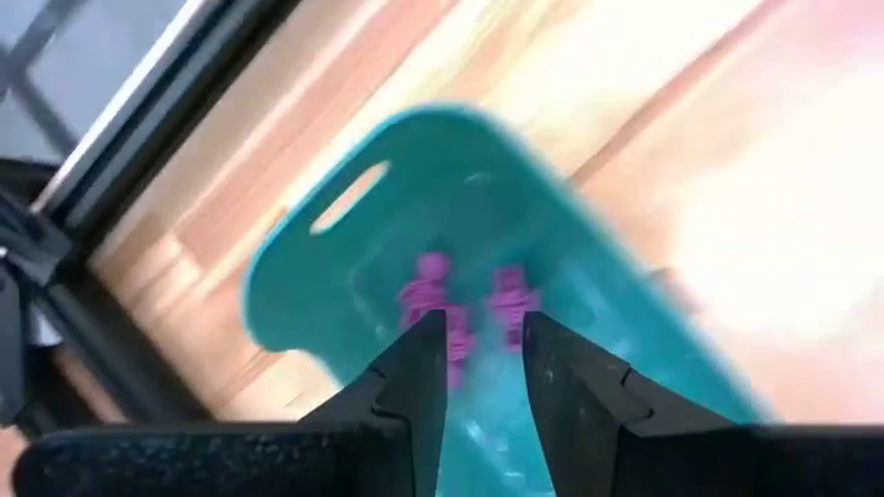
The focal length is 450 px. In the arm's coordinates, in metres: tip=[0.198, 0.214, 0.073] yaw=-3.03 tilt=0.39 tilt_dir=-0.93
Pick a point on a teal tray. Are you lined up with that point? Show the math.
Teal tray: at (580, 318)
Going straight down, the gripper lands at: (507, 299)
Error right in the picture ≈ 0.028 m
Error up in the picture ≈ -0.008 m
Picture right, in the arm's axes = (cos(yaw), sin(yaw)) = (cos(-3.03), sin(-3.03)) = (-0.994, -0.111)
Picture up, in the arm's axes = (-sin(yaw), cos(yaw)) = (0.111, -0.994)
Move = error right × picture right + error up × picture up = 0.028 × (-0.994, -0.111) + (-0.008) × (0.111, -0.994) = (-0.029, 0.005) m
Target = tip + move = (0.198, 0.214) + (-0.029, 0.005) = (0.169, 0.219) m
Length of the move = √((-0.029)² + 0.005²) = 0.029 m
Lined up (within 0.02 m)? 0.029 ≥ 0.02, so no
